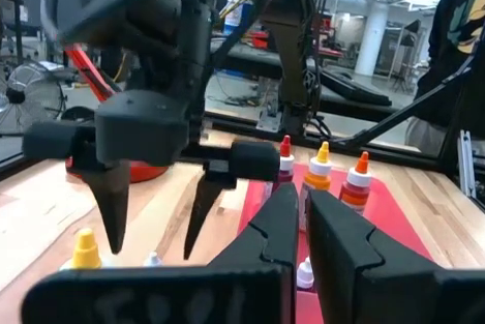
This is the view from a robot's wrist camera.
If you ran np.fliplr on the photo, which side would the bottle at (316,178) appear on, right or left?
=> Left
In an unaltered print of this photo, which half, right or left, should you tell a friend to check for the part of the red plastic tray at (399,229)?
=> Right
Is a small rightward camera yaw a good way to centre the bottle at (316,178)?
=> Yes
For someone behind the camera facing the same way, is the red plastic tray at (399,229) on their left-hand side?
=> No
